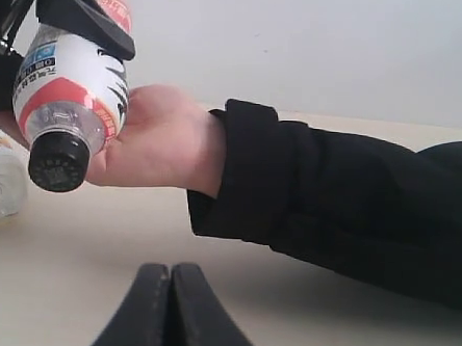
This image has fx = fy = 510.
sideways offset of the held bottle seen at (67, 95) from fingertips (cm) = left by 5
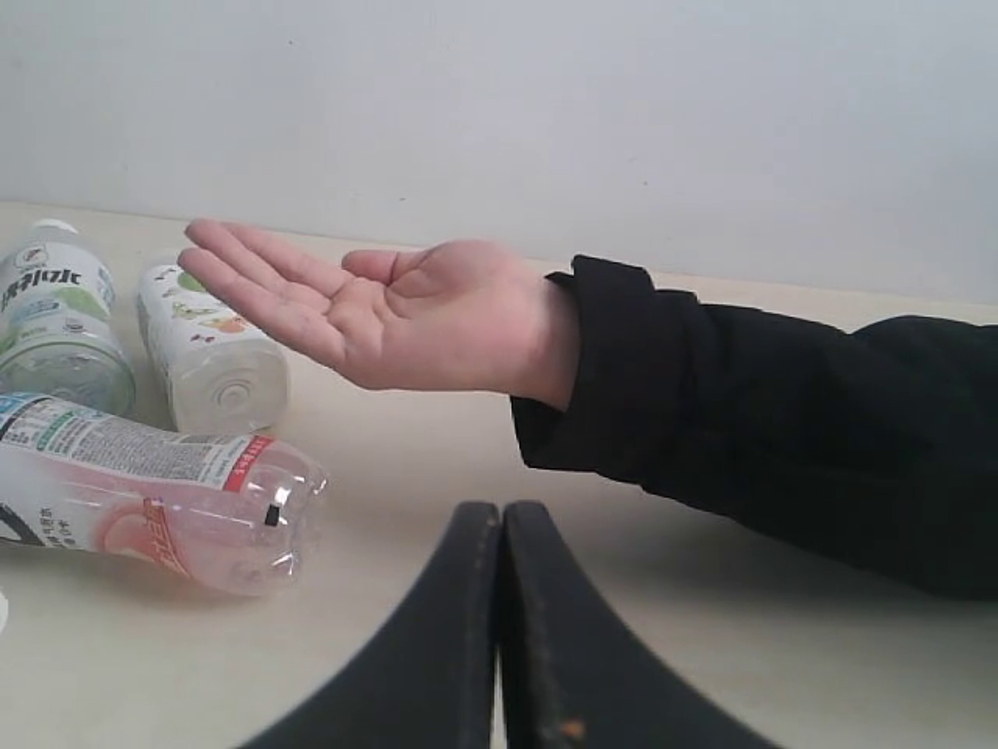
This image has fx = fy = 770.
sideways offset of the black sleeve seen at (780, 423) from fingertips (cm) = right by 11
